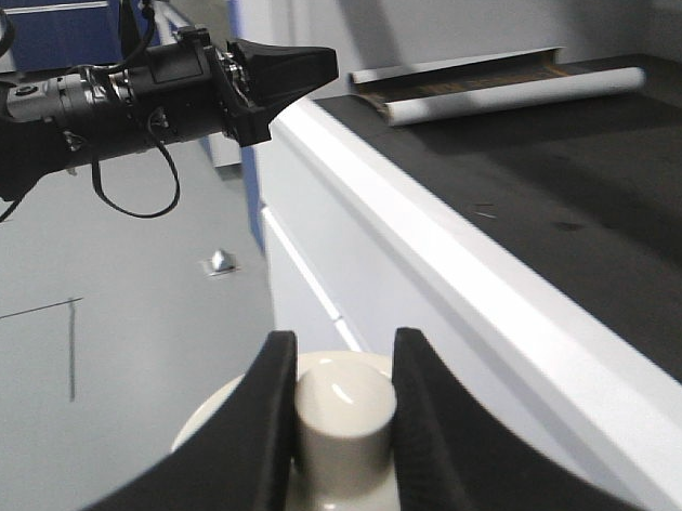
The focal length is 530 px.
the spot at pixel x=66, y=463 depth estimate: 1.22 meters.
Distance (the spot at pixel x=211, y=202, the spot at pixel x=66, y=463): 1.35 meters.
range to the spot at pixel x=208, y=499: 0.06 meters.
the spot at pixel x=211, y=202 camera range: 2.37 meters.
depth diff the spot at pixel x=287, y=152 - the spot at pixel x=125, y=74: 0.44 meters.
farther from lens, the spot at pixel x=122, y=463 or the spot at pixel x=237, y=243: The spot at pixel x=237, y=243.
